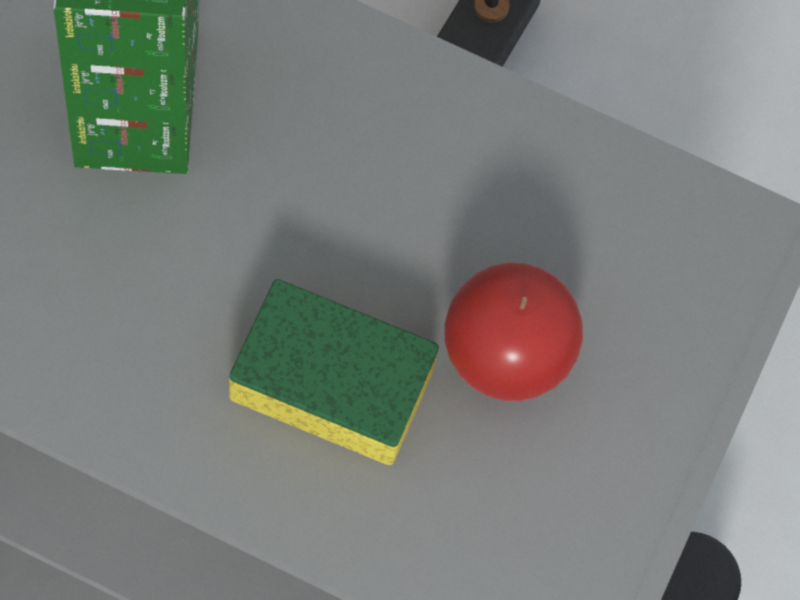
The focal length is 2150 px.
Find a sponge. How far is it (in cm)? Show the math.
Location: (332, 371)
Edge pixels: (247, 336), (417, 406)
Apparent size = √((417 − 247)² + (406 − 336)²) = 184 px
Physical size ≈ 9.3 cm
Distance = focal length × physical size ÷ apparent size = 2150 × 9.3 ÷ 184 = 108.7 cm
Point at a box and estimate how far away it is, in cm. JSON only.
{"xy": [129, 81], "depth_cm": 105.8}
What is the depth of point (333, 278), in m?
1.14
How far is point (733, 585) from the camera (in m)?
1.45
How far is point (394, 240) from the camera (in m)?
1.15
